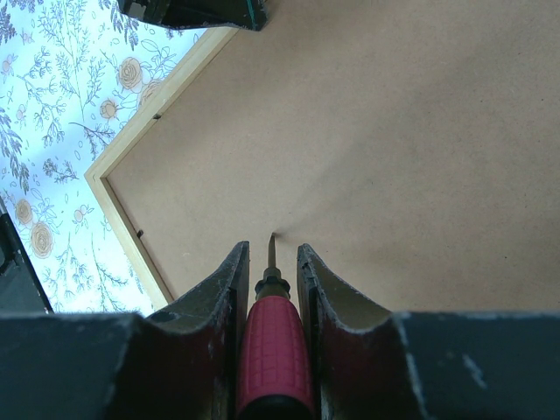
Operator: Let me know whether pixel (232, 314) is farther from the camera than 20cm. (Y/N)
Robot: N
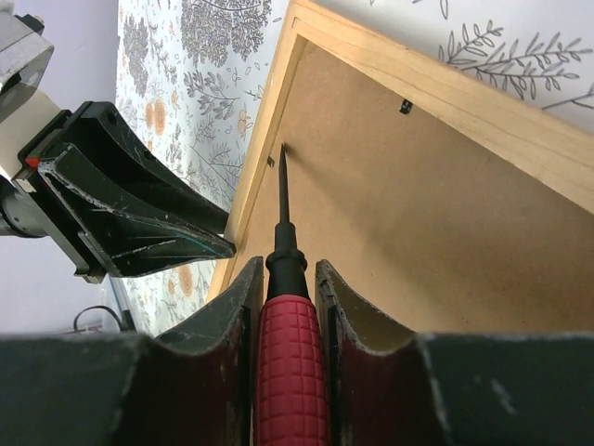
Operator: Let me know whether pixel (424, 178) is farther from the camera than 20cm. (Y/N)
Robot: N
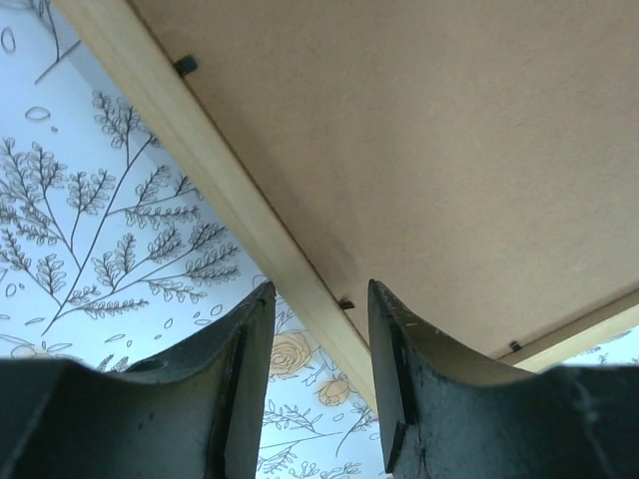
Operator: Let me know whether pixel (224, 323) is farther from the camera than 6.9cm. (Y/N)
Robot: Y
